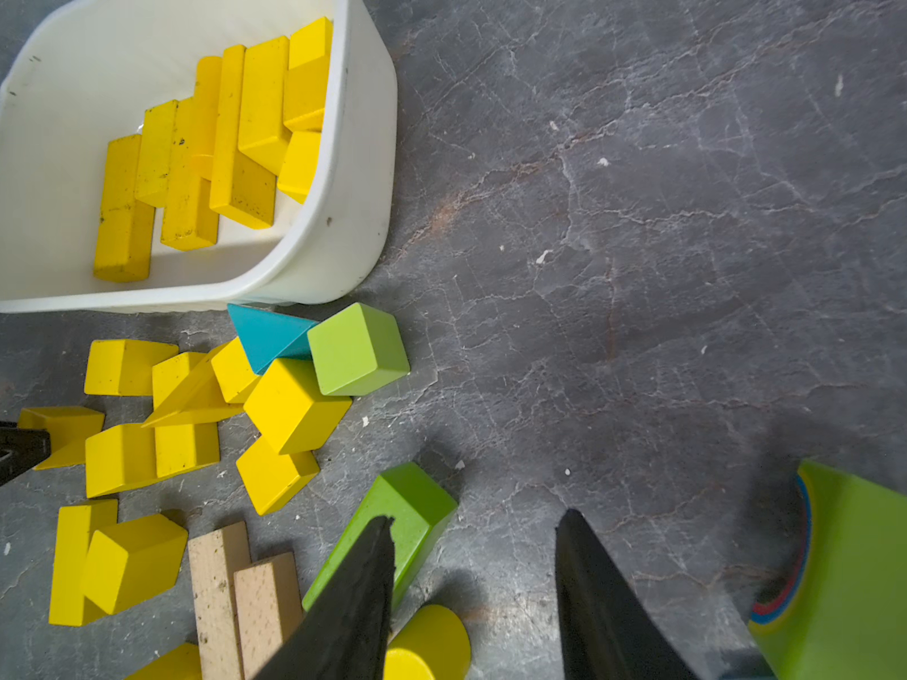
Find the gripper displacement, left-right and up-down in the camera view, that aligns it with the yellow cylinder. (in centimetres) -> The in-plane displacement between the gripper axis and the yellow cylinder amounts to 1.5 cm left and 7.5 cm down.
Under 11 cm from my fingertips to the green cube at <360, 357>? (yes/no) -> Yes.
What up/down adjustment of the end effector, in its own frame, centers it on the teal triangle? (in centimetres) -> In the tool frame, the up-or-down offset from the tool line to the teal triangle is 0.6 cm up.
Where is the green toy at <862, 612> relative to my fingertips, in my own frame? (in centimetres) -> In the tool frame, the green toy at <862, 612> is offset from the fingertips by 10.3 cm right, 1.9 cm down and 0.3 cm back.
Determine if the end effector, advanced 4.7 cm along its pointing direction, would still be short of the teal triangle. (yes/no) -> Yes.
